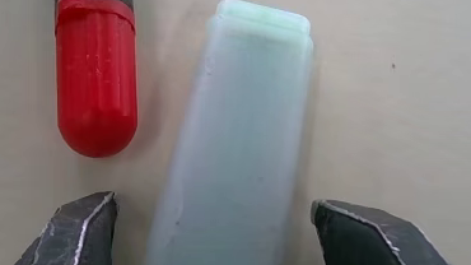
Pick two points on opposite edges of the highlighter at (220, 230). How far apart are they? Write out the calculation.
True span ≈ 2.7 cm
Edges: (157, 213), (284, 247)
Apparent span = √((284 − 157)² + (247 − 213)²) = 131 px
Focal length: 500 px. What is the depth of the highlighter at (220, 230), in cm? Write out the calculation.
Distance from the camera = focal length × true span / apparent span = 500 × 2.7 / 131 = 10.3 cm
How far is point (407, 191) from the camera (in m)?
0.12
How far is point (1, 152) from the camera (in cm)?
11.0
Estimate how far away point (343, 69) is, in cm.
13.0
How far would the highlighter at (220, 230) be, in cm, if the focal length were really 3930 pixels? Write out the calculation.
Distance from the camera = focal length × true span / apparent span = 3930 × 2.7 / 131 = 81.0 cm
